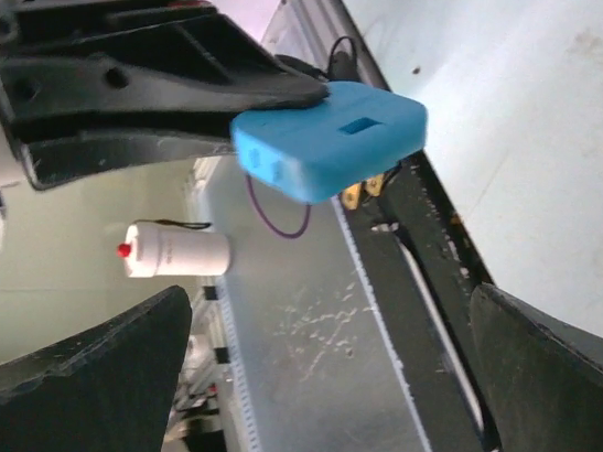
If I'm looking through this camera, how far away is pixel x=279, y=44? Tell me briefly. Judging by eye, pixel x=279, y=44 is 0.751m from the camera.
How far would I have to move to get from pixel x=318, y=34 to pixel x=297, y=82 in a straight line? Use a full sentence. The direct distance between pixel x=318, y=34 and pixel x=297, y=82 works out to 0.501m.
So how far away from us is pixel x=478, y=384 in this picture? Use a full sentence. Relative to the camera, pixel x=478, y=384 sits at a depth of 0.395m.
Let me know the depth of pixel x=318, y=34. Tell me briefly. The depth of pixel x=318, y=34 is 0.655m.
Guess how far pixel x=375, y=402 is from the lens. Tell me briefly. The camera is separated from pixel x=375, y=402 by 0.502m.
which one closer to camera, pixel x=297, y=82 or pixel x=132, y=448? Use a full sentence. The nearer to the camera, of pixel x=297, y=82 and pixel x=132, y=448, is pixel x=132, y=448.
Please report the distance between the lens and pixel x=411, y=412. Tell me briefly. The depth at pixel x=411, y=412 is 0.455m.
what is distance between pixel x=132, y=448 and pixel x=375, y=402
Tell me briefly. As the crow flies, pixel x=132, y=448 to pixel x=375, y=402 is 0.436m.
